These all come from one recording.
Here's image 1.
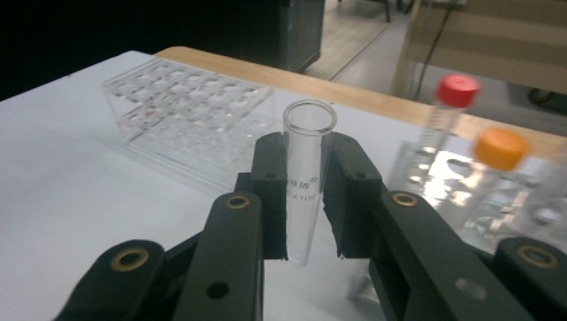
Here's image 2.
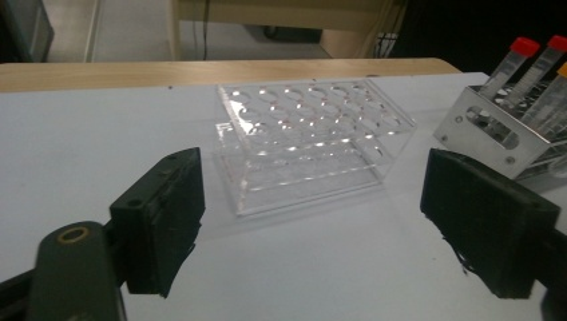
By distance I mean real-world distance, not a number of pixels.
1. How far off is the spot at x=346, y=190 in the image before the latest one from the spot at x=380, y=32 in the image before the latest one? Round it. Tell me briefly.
Just about 310 cm.
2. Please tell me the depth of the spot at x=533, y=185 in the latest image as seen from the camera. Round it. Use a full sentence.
The spot at x=533, y=185 in the latest image sits about 34 cm away.
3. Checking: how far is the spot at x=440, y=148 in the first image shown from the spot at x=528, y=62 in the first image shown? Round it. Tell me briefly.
Approximately 141 cm.
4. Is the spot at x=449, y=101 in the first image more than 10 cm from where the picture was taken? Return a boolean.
True
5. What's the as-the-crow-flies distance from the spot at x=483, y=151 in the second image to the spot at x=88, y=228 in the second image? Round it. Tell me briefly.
Straight line: 37 cm.
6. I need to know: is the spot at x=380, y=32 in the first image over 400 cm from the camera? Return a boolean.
False
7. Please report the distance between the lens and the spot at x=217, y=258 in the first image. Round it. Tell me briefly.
It's about 6 cm away.
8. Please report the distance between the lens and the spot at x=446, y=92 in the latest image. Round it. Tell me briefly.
48 cm.
